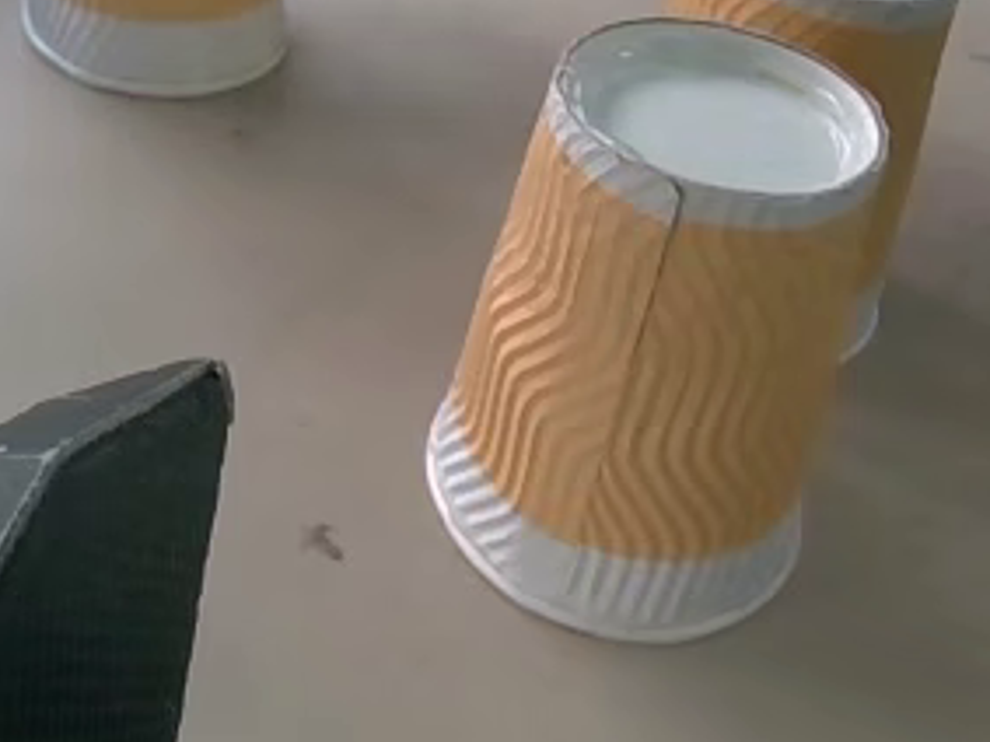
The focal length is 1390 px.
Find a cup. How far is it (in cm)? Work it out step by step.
Location: (627, 428)
Opposite edges: (583, 627), (717, 26)
Size in pixels = sqrt((717 - 583)^2 + (627 - 26)^2) = 616 px
Real size ≈ 10.2 cm
Depth = focal length * real size / size in pixels = 1390 * 10.2 / 616 = 23.0 cm
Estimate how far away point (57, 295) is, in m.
0.270
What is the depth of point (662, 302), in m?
0.201
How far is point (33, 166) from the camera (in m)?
0.302
